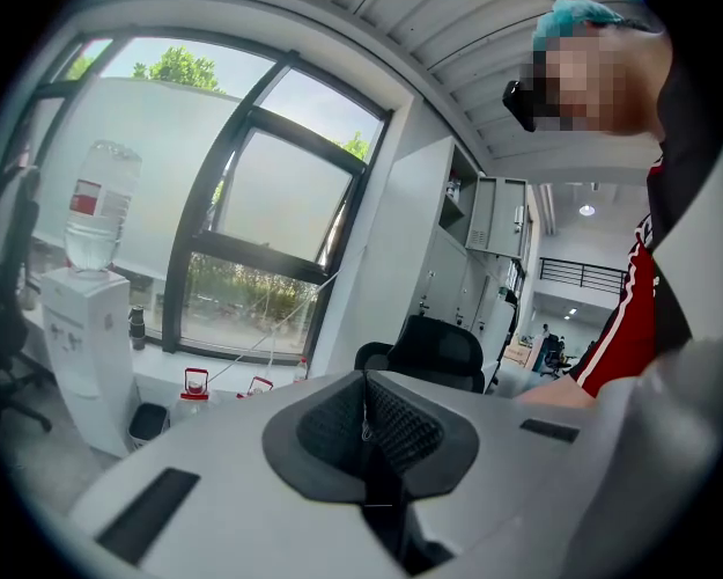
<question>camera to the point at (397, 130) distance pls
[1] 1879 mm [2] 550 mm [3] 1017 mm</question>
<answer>[3] 1017 mm</answer>
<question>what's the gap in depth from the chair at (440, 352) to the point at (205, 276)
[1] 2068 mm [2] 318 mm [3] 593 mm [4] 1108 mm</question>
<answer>[2] 318 mm</answer>
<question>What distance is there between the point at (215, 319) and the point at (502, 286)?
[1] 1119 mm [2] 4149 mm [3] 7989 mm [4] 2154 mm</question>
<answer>[4] 2154 mm</answer>
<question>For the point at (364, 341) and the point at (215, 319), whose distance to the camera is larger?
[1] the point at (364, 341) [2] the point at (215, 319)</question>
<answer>[2] the point at (215, 319)</answer>
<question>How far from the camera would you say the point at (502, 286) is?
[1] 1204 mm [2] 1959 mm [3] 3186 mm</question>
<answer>[1] 1204 mm</answer>
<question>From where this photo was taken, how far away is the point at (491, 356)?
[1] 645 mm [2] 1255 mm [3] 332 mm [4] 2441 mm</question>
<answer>[2] 1255 mm</answer>
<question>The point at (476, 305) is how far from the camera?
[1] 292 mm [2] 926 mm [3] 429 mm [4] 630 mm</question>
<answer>[2] 926 mm</answer>
